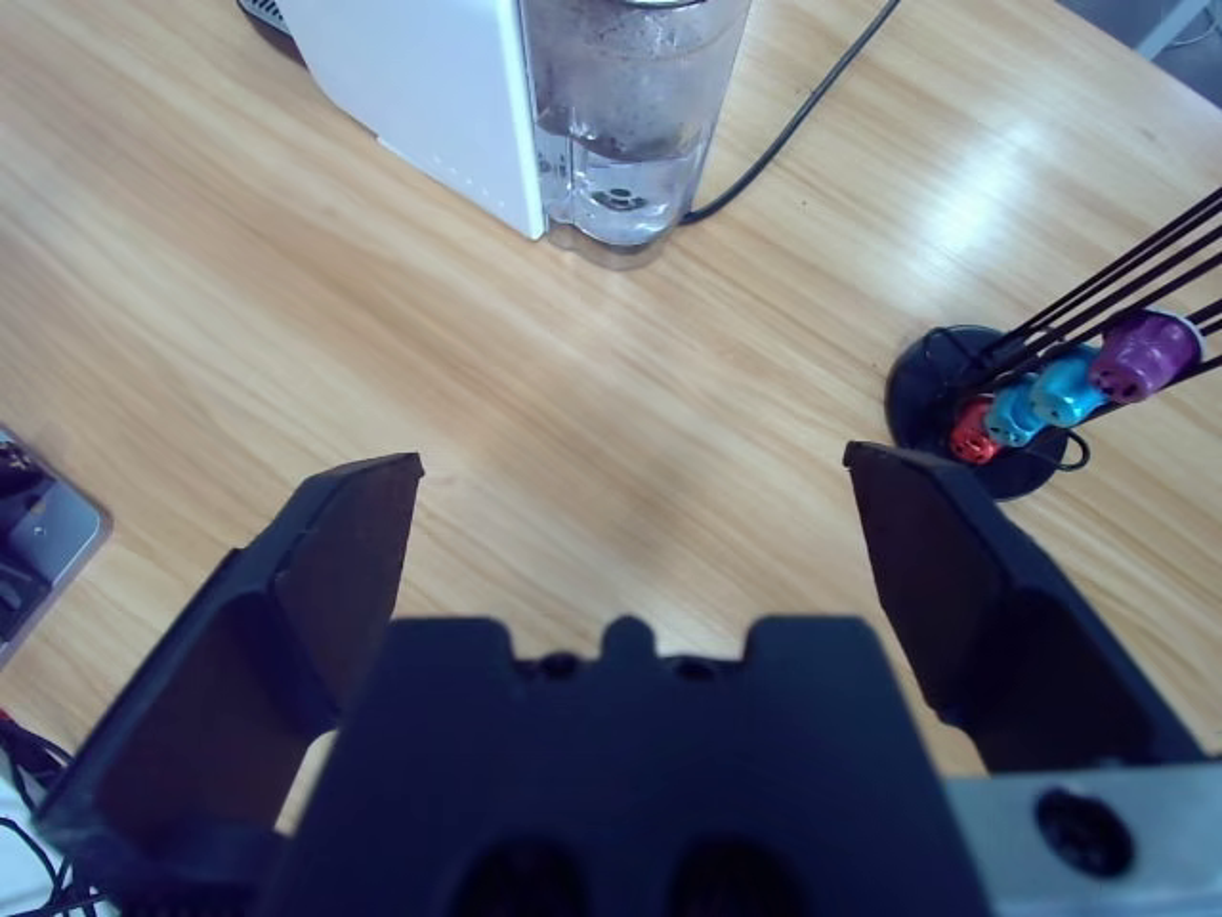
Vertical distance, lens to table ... 12.5in
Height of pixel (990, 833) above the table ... 10.6in
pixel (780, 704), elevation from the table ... 10.4in
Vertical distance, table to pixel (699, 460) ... 0.0in
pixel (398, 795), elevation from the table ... 10.5in
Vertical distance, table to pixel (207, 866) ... 10.1in
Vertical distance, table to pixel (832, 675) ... 10.3in
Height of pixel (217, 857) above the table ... 10.1in
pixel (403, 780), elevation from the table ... 10.5in
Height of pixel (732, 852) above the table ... 10.6in
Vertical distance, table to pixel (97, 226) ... 0.0in
